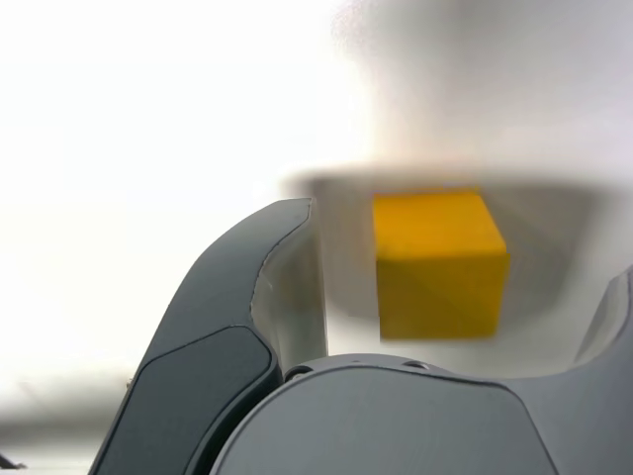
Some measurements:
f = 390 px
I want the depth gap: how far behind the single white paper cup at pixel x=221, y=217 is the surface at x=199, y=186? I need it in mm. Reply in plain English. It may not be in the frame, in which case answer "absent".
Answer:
absent
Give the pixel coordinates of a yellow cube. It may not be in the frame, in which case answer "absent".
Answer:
x=440, y=261
